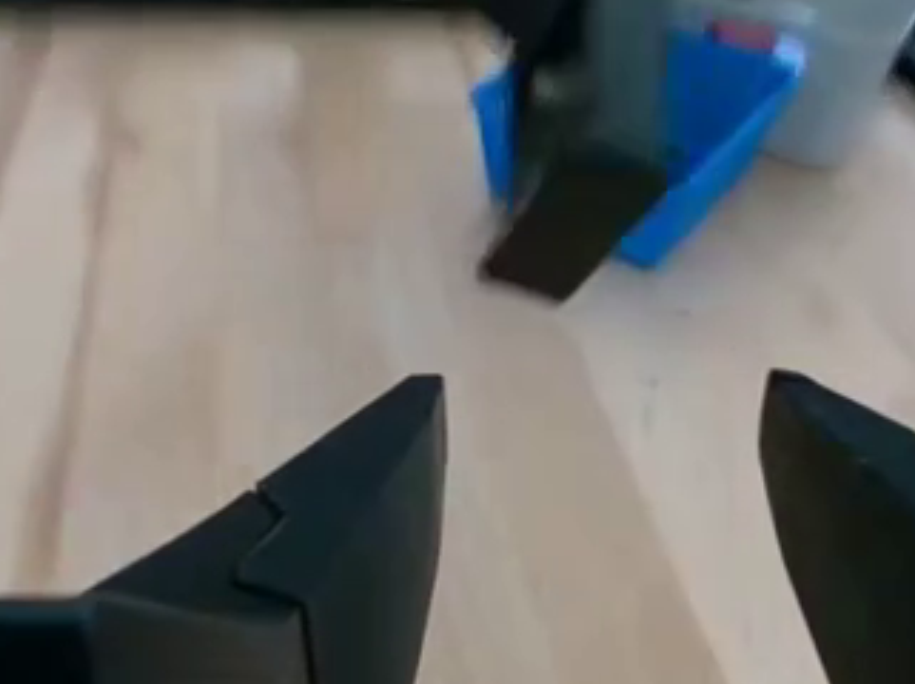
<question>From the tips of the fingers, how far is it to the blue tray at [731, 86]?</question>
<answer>16.3 in</answer>
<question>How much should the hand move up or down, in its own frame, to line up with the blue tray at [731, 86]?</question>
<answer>1.4 in down</answer>
